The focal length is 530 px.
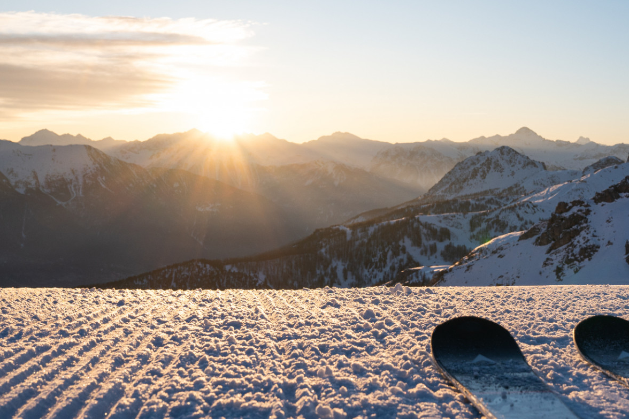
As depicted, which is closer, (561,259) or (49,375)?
(49,375)

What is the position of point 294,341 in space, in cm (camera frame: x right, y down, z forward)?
(-14, 102, 418)

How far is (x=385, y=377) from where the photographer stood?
3215mm

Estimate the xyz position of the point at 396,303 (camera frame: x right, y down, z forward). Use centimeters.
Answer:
(92, 103, 579)

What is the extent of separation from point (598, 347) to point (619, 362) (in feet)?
0.86

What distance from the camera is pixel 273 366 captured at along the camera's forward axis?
3538 mm

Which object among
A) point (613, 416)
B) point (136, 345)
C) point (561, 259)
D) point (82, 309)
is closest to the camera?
point (613, 416)

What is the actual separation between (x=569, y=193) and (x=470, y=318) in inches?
2767

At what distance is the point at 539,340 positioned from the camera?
408cm

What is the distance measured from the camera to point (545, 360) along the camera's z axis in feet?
11.5

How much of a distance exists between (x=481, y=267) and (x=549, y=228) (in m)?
7.22

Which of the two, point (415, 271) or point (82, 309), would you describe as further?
point (415, 271)

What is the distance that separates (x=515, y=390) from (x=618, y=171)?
62803 mm

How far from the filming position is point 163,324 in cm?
493

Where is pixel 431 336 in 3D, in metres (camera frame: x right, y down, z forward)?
(0.86, 0.93, 3.80)

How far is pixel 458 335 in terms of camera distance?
3635 mm

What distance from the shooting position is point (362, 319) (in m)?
4.93

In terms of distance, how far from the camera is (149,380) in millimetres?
3332

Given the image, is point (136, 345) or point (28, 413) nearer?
point (28, 413)

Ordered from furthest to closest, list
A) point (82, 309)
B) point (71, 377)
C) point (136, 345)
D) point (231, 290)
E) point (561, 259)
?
point (561, 259), point (231, 290), point (82, 309), point (136, 345), point (71, 377)

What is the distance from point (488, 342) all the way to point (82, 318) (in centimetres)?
373

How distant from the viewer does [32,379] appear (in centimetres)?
340

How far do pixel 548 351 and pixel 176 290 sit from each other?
15.7ft
